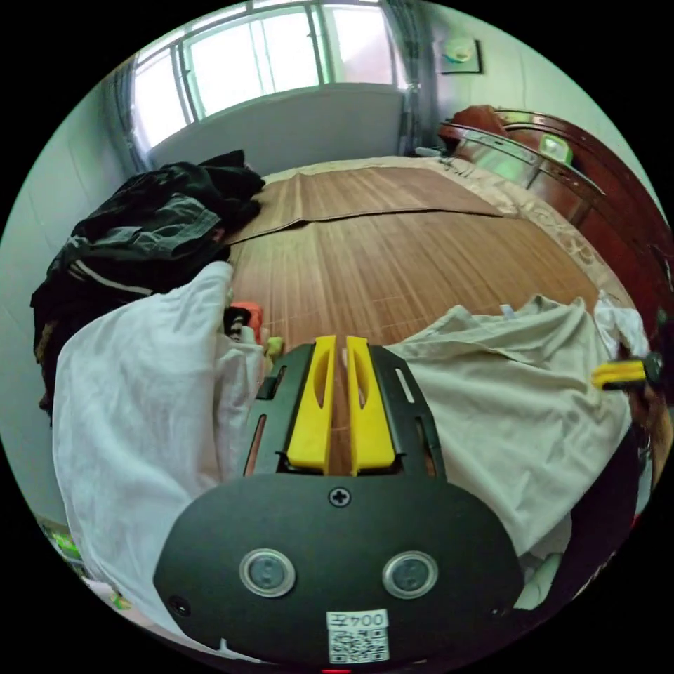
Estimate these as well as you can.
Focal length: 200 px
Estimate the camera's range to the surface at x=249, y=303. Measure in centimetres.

About 29.7 centimetres.

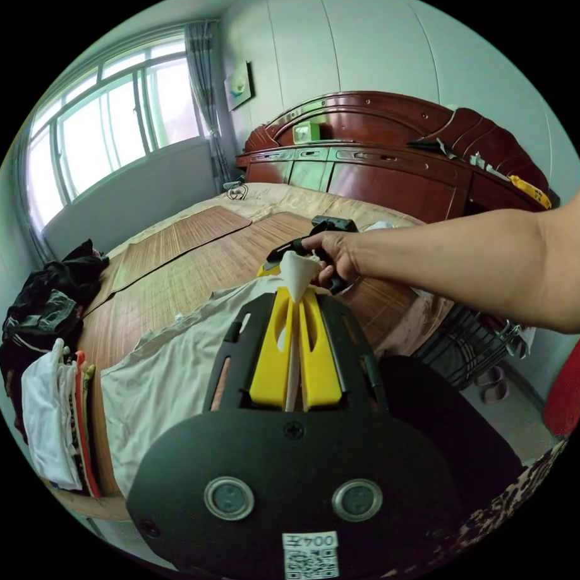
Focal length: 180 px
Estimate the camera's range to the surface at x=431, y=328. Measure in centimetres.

About 47.0 centimetres.

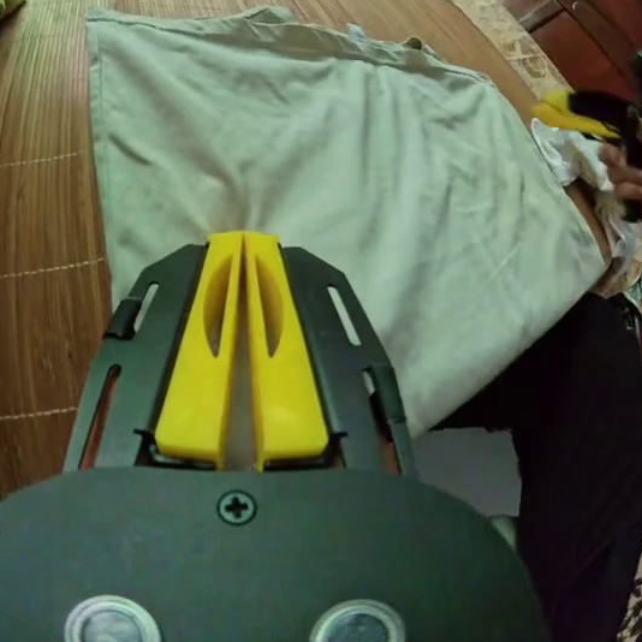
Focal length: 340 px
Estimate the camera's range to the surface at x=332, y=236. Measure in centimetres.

About 21.9 centimetres.

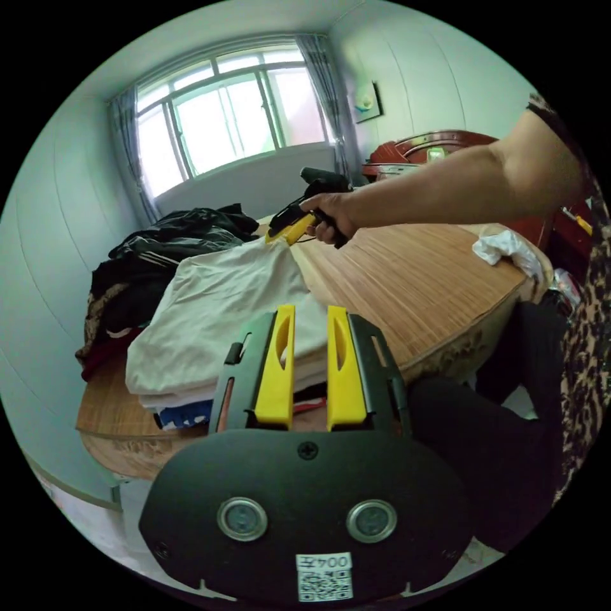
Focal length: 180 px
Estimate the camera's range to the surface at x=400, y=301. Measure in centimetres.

About 49.8 centimetres.

